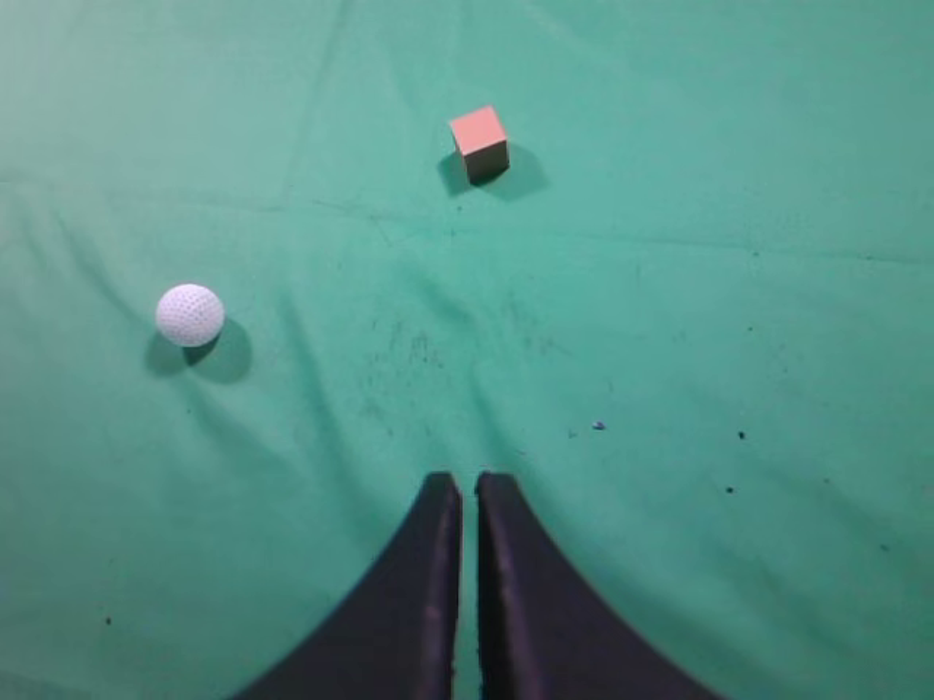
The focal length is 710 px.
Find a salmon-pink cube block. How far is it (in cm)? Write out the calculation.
Pixel: (477, 130)
Edge pixels: (471, 114), (494, 174)
Size in pixels = √((494 − 471)² + (174 − 114)²) = 64 px
Physical size ≈ 4.2 cm
Distance = focal length × physical size / size in pixels = 710 × 4.2 / 64 = 46.6 cm
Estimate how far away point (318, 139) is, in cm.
52.3
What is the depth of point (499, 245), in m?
0.459
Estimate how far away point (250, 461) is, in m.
0.425
